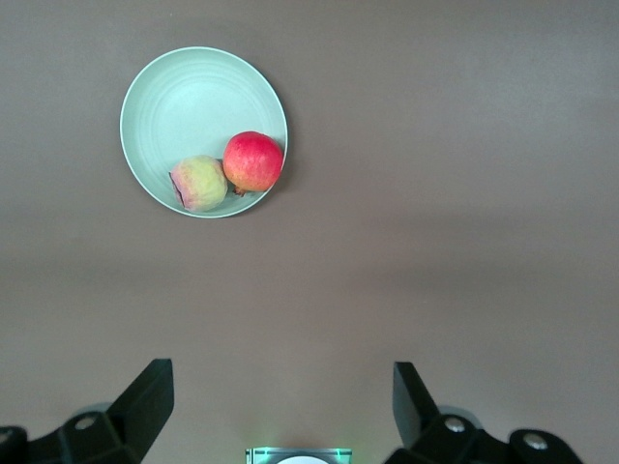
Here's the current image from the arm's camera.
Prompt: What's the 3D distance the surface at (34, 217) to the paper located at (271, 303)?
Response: I can't tell, because I don't see any paper.

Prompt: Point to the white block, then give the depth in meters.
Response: This photo doesn't show any white block.

Prompt: Where in the image do you see a green plate, and how far from the camera (in meters)?
Response: (193, 96), 0.512 meters

